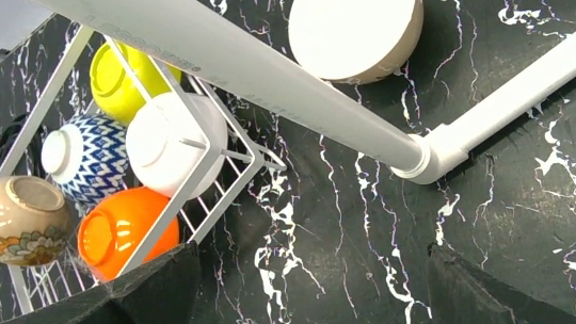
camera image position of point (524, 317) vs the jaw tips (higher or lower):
Lower
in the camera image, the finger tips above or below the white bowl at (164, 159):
Below
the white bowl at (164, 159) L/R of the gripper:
Left
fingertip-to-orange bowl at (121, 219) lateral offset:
Left: 19.4 cm
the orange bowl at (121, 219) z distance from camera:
44.2 cm
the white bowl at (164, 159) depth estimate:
42.2 cm
